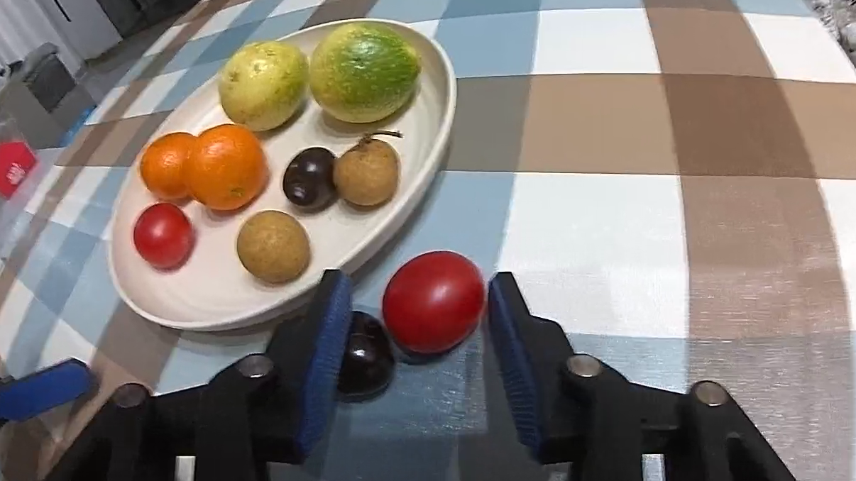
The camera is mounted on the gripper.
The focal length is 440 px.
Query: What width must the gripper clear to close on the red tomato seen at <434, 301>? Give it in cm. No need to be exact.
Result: Roughly 3 cm.
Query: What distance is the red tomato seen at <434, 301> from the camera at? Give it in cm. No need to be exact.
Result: It's 12 cm away.
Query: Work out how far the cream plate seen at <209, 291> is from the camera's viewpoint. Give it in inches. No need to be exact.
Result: The camera is 7 in from the cream plate seen at <209, 291>.
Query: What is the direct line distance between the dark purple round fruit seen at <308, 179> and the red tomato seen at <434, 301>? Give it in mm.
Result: The distance is about 80 mm.
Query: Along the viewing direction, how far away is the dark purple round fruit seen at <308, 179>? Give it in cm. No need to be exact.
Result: About 17 cm.
